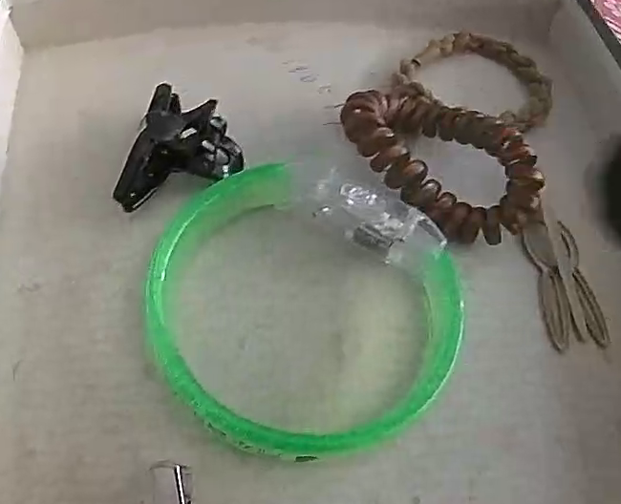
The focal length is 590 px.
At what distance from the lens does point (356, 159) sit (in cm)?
17.6

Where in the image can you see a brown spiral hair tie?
(436, 182)

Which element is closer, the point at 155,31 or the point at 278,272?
the point at 278,272

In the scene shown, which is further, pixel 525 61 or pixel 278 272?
pixel 525 61

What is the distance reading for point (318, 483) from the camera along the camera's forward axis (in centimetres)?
12.8

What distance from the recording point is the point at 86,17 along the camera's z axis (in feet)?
0.620

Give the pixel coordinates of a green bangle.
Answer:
(189, 389)

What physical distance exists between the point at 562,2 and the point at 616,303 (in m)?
0.120

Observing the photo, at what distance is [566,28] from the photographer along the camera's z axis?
0.676ft

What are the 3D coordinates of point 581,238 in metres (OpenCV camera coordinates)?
(0.085, -0.009, 0.173)

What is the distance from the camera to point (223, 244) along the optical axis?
0.512 feet

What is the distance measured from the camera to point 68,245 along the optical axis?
15.5cm

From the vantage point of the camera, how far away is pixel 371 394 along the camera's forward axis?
0.458 feet

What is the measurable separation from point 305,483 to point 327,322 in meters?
0.041

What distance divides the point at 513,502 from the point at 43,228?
14.7cm

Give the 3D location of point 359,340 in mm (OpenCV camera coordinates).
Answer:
(12, 22, 146)

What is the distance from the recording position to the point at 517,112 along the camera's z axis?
0.643ft

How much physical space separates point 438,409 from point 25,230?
0.405ft

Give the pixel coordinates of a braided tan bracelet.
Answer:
[494,52]
